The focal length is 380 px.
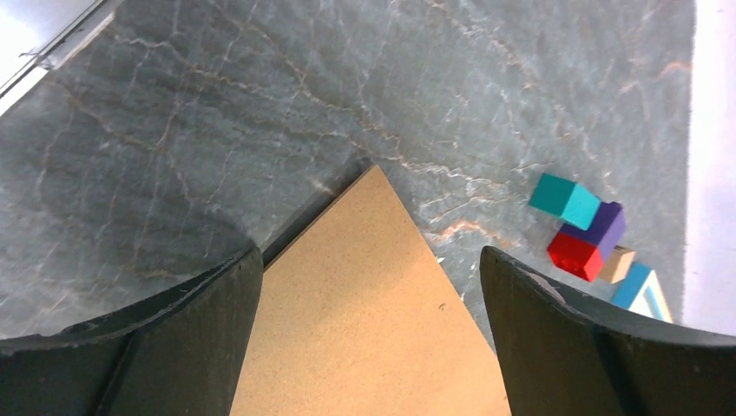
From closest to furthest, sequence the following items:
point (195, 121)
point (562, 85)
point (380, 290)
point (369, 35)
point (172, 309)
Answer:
point (172, 309) < point (195, 121) < point (369, 35) < point (380, 290) < point (562, 85)

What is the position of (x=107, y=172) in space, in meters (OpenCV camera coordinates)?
(-0.081, -0.011, 0.113)

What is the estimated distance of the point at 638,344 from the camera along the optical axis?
0.197 feet

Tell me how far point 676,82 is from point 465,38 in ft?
0.98

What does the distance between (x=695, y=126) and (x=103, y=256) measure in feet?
1.83

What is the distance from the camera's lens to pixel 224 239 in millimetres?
142

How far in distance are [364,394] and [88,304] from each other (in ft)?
0.50

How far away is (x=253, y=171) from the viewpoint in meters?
0.14

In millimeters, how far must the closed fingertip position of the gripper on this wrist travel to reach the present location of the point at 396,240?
47

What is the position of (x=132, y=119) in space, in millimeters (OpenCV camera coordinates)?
(-73, -27, 112)

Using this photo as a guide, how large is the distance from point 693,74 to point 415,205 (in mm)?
364

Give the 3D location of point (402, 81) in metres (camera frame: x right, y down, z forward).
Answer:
(0.012, -0.057, 0.165)

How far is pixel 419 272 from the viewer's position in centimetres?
21.3

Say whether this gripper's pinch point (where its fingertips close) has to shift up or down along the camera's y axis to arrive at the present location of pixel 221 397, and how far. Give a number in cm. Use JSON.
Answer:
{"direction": "down", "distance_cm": 3.6}

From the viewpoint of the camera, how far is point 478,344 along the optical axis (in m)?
0.28

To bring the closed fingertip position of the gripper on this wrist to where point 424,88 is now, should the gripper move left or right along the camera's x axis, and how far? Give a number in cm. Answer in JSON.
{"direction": "right", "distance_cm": 2.6}

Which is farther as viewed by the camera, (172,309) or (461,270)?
(461,270)

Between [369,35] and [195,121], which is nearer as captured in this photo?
[195,121]

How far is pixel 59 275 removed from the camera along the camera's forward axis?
11.4cm

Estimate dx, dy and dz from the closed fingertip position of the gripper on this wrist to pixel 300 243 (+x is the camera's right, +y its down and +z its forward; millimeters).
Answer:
(-29, -4, 11)

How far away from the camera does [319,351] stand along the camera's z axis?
0.19 m

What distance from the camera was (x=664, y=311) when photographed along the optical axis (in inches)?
21.91

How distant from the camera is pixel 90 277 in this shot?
0.12 meters

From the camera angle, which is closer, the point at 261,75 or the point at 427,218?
the point at 261,75

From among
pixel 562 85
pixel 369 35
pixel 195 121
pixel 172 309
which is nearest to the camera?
pixel 172 309

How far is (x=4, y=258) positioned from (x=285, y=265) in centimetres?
8.6

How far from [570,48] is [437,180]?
0.415 feet
